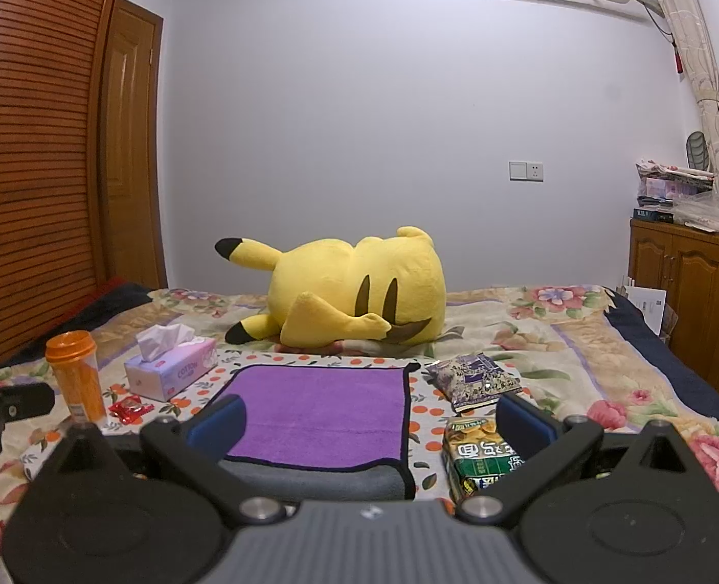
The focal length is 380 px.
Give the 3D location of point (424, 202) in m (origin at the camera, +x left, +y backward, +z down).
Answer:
(-0.306, -1.759, -0.432)

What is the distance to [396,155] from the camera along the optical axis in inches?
68.08

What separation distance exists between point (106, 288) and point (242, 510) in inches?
46.19

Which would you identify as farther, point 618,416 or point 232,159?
point 232,159

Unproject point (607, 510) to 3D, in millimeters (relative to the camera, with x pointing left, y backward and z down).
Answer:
(-41, -45, 36)

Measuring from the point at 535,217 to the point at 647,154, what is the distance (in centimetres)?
77.6

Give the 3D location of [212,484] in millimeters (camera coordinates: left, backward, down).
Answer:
(28, -60, 35)

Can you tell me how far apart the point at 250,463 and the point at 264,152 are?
5.750 feet

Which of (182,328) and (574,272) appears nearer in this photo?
(182,328)

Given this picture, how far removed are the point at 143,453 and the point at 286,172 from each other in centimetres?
190.0

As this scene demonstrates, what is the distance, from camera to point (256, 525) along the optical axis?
0.051 meters

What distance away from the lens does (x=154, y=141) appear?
1.845 m

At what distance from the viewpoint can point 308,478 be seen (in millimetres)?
347

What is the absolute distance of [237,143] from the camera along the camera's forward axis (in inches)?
72.28

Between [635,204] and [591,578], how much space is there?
210.9 cm

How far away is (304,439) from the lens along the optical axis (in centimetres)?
44.0

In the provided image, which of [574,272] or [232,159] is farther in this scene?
[232,159]

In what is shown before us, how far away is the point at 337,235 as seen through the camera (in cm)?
186.6

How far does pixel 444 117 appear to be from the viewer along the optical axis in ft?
5.398

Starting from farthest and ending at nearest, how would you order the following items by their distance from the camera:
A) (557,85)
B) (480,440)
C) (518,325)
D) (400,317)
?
(557,85), (518,325), (400,317), (480,440)

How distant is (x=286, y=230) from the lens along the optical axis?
1903 mm

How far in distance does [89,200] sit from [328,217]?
115.8 centimetres

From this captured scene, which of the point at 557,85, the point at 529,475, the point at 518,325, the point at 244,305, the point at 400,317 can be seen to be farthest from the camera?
the point at 557,85
